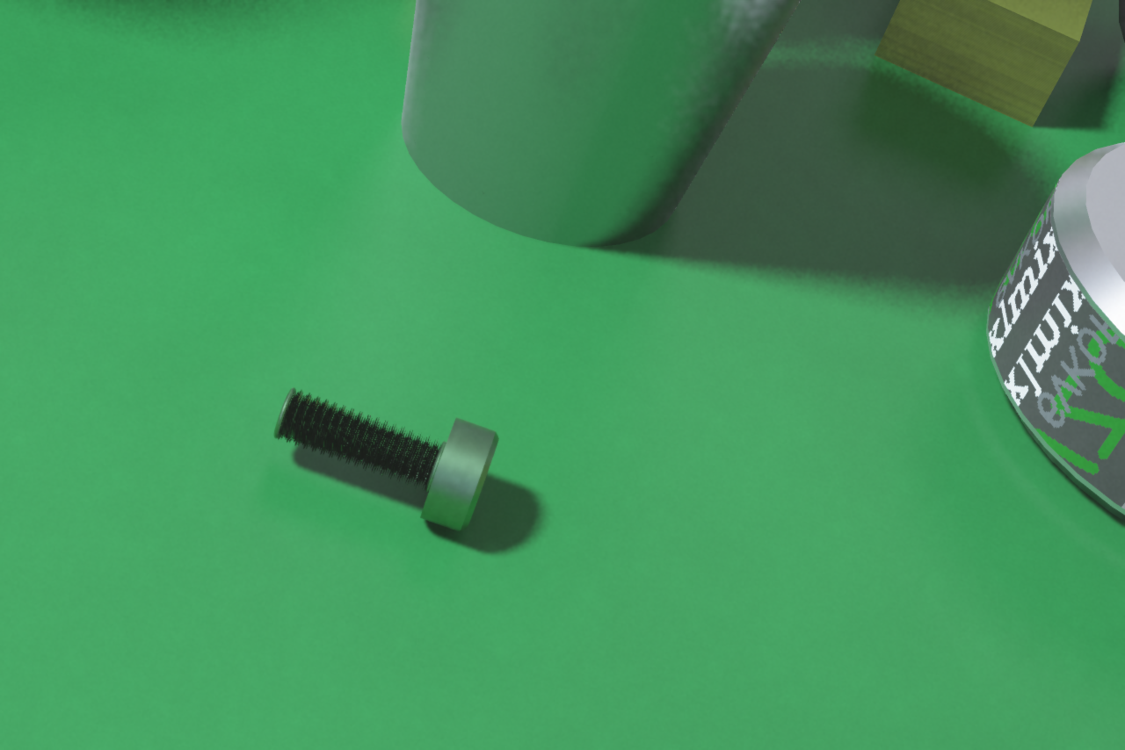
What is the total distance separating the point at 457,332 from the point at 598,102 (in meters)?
0.044

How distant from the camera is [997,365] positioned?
328mm

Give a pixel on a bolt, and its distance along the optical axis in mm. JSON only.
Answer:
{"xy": [410, 458], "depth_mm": 263}

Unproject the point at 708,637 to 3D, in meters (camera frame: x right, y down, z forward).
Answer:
(0.021, 0.038, 0.267)

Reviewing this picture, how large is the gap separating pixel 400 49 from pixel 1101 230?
134 millimetres

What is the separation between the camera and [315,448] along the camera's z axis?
0.864 feet

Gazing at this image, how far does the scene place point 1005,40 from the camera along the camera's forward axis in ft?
1.301

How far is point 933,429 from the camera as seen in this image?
0.318 m

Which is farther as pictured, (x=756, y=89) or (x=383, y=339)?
(x=756, y=89)

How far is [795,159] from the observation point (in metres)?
0.368

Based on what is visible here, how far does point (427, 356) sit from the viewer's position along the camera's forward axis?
0.294 m

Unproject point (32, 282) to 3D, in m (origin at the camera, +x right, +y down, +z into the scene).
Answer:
(-0.080, -0.014, 0.281)

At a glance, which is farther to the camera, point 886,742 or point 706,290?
point 706,290

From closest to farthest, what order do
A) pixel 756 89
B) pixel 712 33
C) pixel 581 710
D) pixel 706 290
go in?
pixel 581 710 → pixel 712 33 → pixel 706 290 → pixel 756 89

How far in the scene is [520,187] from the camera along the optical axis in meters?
0.317

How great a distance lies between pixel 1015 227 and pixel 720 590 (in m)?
0.134

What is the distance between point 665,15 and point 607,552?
0.273 feet

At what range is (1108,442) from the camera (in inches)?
12.03
